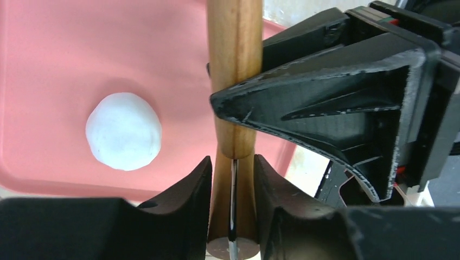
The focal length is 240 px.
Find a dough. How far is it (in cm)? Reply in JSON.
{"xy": [123, 127], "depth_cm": 20.5}
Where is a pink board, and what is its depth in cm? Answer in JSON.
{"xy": [88, 49], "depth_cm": 20.7}
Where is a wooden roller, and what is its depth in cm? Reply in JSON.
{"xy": [234, 14], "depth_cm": 9.0}
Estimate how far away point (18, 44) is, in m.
0.193
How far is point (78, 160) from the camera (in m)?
0.235
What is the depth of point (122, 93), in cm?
21.1
